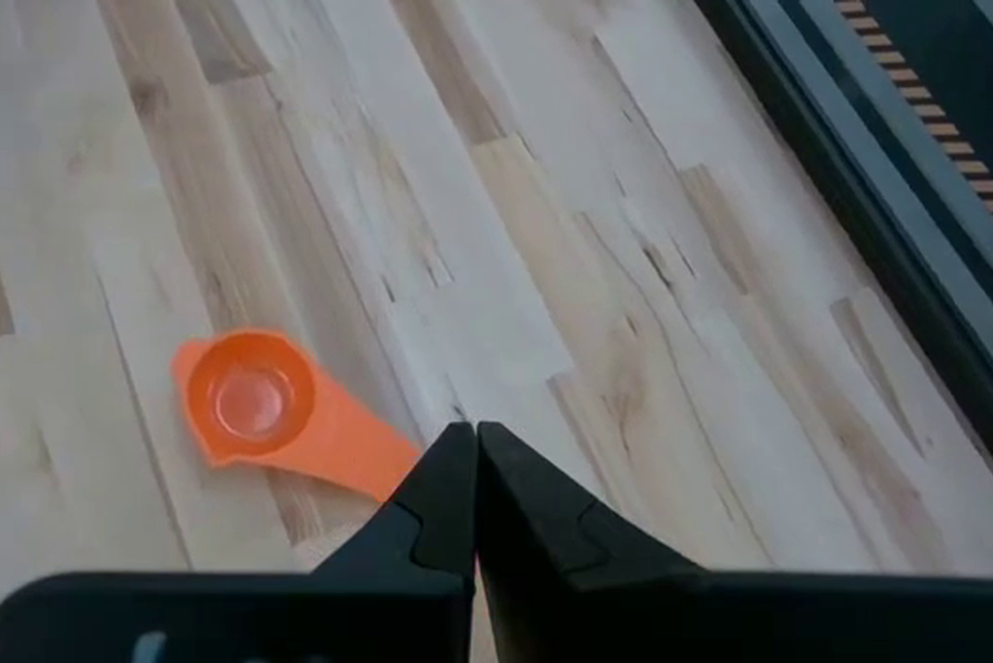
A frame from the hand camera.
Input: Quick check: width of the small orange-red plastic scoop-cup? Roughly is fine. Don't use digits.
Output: five centimetres
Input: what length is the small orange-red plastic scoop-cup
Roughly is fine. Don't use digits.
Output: ten centimetres
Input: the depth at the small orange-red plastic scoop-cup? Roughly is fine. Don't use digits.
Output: thirty centimetres
